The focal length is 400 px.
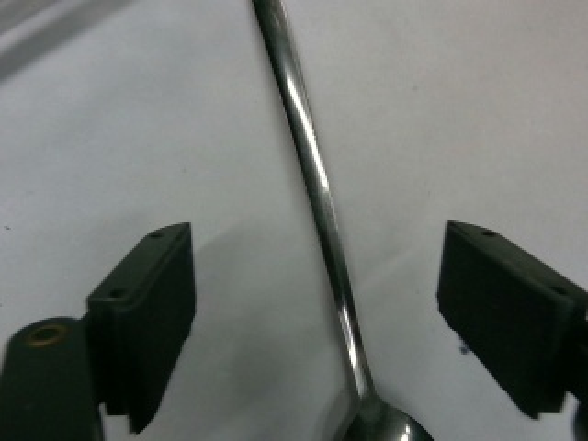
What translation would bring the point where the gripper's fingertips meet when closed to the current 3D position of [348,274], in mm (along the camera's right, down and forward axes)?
(9, 9, 12)

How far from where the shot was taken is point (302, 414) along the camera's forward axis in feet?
0.399

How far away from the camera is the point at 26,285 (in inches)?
4.46

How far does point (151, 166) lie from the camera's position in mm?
120

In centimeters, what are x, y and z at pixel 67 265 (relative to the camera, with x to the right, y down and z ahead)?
(-6.6, 1.3, 11.5)

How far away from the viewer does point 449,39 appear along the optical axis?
0.442ft

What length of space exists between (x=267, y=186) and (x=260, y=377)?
0.191ft

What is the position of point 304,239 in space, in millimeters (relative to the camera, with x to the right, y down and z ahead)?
(3, 6, 124)

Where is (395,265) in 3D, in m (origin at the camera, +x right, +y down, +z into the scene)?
(0.032, 0.014, 0.128)

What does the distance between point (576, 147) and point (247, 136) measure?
0.371ft

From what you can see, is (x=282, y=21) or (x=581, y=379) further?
(x=282, y=21)

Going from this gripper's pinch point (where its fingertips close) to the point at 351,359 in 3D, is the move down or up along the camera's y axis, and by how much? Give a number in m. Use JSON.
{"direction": "down", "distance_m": 0.036}

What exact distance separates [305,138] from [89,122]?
0.066m

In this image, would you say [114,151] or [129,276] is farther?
[114,151]

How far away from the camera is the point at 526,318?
71 mm

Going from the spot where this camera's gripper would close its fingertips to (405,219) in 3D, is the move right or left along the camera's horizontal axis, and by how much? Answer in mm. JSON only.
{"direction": "right", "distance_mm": 28}

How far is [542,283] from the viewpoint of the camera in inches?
2.71

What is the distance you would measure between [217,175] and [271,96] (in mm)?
30

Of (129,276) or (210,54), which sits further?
(210,54)

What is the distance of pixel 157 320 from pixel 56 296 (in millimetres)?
62

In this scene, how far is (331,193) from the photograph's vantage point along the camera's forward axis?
4.98 inches

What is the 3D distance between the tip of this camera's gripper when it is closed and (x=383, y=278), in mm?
27

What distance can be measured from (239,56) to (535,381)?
0.114 meters

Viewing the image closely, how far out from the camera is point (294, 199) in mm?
125

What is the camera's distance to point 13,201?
0.374 feet
